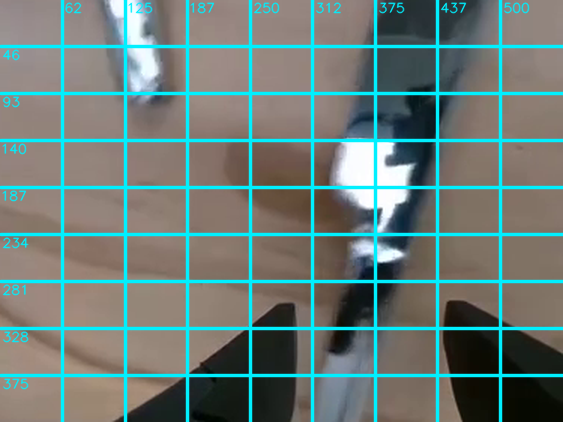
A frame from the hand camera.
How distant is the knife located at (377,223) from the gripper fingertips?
~22 mm
